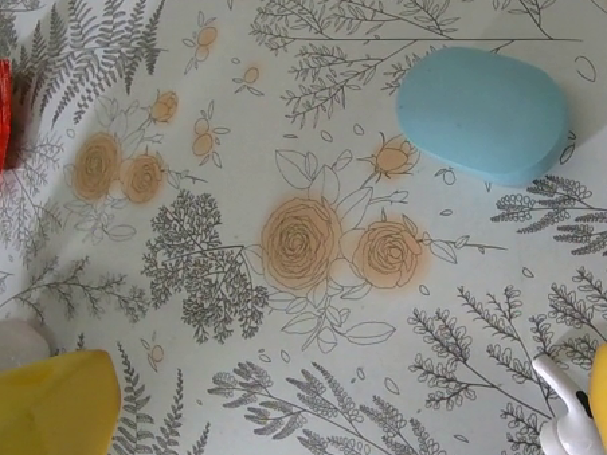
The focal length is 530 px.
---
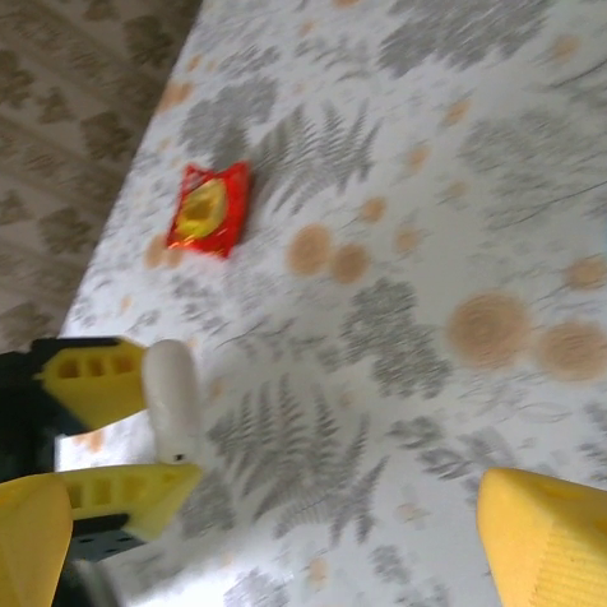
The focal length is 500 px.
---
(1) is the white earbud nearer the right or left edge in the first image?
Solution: right
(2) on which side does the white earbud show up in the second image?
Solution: left
